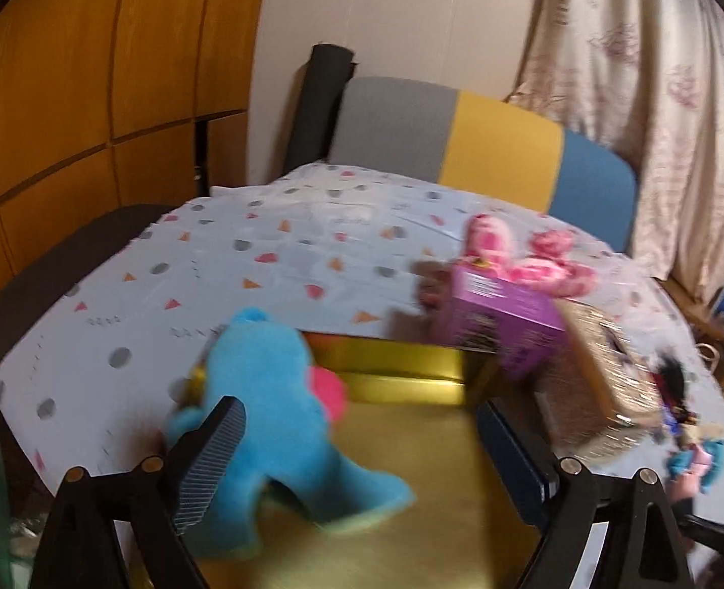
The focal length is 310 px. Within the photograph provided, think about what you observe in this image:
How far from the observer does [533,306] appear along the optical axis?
27.7 cm

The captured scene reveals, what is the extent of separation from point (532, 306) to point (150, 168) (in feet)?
3.445

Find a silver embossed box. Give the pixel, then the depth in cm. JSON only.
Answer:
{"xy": [601, 378], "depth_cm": 21.1}

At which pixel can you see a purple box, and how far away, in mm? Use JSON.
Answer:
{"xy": [500, 312], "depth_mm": 265}

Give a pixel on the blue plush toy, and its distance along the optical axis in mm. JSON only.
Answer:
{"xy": [268, 404], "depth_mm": 187}

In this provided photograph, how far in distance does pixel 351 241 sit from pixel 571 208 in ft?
2.689

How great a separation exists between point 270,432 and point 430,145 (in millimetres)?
958

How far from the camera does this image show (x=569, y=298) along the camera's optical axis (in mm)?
321

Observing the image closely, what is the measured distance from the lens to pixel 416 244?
550mm

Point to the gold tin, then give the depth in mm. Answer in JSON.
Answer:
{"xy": [404, 530], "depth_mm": 186}

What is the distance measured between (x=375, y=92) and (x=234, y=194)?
2.005 feet

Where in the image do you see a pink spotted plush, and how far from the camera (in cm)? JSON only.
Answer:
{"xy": [530, 256], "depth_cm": 40.7}

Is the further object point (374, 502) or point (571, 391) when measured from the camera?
point (571, 391)

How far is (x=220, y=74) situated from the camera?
0.892 m

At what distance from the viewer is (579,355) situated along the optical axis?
0.242m

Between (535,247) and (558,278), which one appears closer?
(558,278)

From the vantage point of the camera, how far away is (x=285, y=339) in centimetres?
24.3

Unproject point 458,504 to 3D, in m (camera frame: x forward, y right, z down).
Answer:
(0.206, 0.081, 0.173)

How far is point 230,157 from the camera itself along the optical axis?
1.171 meters

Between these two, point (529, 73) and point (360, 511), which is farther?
point (529, 73)

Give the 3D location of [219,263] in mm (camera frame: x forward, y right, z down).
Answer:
(435, -217, -49)

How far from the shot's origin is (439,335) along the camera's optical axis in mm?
300
